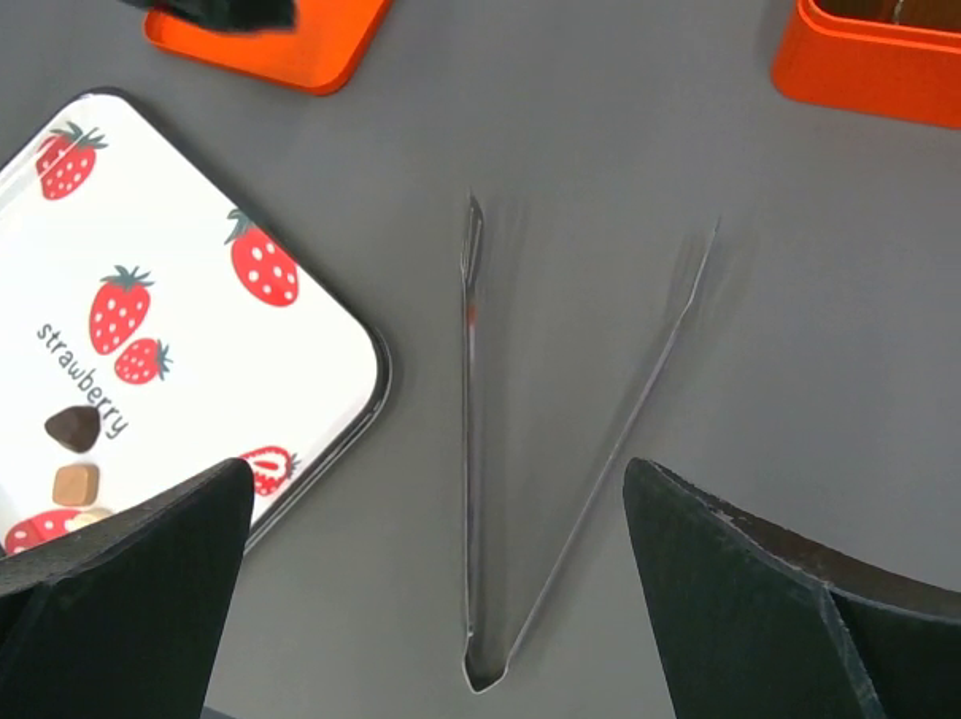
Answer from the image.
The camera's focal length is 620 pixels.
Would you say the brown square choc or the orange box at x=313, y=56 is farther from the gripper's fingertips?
orange box

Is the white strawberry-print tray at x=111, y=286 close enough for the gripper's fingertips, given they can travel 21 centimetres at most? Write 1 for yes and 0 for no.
0

